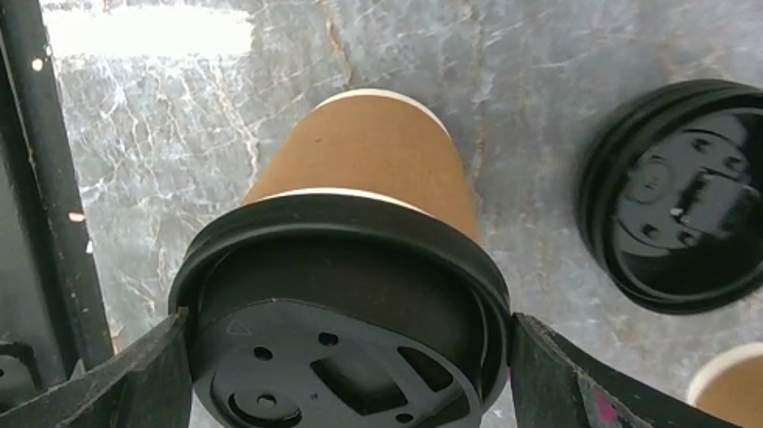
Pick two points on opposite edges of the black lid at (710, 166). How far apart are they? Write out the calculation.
Physical size ≈ 9.0 cm
Endpoints: (669, 311), (734, 83)
Apparent size = √((734 - 669)² + (311 - 83)²) = 237 px
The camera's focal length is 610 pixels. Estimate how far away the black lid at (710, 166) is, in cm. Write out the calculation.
Distance = focal length · physical size / apparent size = 610 · 9.0 / 237 = 23.2 cm
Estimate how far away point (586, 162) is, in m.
0.255
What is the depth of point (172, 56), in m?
0.228
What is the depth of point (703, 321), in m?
0.302
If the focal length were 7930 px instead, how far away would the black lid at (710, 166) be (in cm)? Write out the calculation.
Distance = focal length · physical size / apparent size = 7930 · 9.0 / 237 = 301.1 cm
